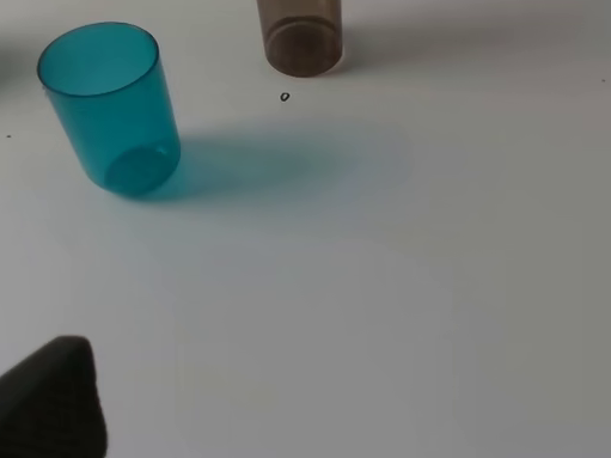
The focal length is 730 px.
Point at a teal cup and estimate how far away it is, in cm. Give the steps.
Position in the image: (110, 107)
Opposite edges: (81, 26), (158, 185)
Size in pixels = √((158 − 81)² + (185 − 26)²) = 177 px
Real size ≈ 11.1 cm
Depth = focal length × real size / size in pixels = 730 × 11.1 / 177 = 45.8 cm
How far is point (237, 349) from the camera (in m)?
0.409
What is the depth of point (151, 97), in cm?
44.0
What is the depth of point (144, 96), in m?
0.434
